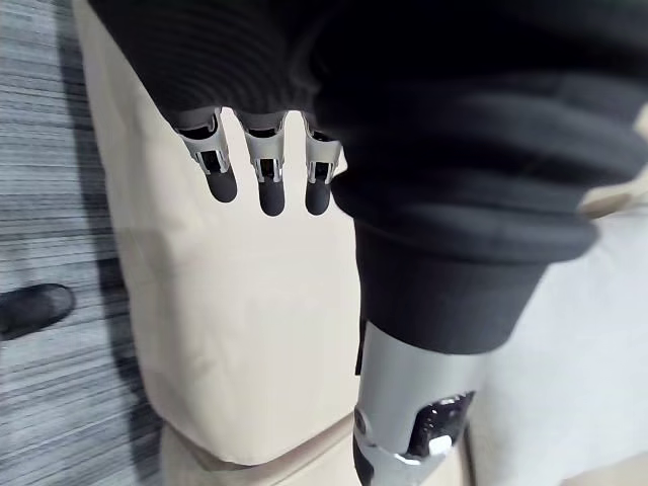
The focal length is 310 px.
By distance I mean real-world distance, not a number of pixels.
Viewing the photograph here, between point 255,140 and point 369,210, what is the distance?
10.2 cm

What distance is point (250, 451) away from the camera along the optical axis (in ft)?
0.935

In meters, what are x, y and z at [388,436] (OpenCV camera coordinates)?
(0.015, 0.049, 0.082)

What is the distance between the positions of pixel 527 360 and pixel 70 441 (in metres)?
0.721

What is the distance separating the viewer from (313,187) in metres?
0.158

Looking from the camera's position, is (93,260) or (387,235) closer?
(387,235)

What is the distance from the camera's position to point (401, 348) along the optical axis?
7.1 centimetres

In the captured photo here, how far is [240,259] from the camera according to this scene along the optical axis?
0.948 feet

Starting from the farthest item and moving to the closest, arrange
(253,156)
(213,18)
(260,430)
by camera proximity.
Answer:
1. (260,430)
2. (253,156)
3. (213,18)

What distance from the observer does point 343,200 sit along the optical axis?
0.066m

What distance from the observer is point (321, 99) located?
62mm

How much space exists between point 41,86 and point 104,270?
31.5cm

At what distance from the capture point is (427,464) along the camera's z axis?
3.34 inches

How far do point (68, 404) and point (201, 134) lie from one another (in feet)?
1.961

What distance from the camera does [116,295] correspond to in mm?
538

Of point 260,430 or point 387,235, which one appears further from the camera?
point 260,430

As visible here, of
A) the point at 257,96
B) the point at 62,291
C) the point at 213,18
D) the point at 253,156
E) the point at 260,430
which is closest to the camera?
the point at 213,18

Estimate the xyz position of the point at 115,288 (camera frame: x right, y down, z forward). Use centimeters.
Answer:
(-37.7, 6.3, 53.8)

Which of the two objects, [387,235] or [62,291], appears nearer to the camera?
[387,235]

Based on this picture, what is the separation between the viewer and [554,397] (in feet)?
1.506

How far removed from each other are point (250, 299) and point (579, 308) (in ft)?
1.567

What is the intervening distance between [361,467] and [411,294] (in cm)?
5.9

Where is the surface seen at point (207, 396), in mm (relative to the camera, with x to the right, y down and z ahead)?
(-113, 131, 279)
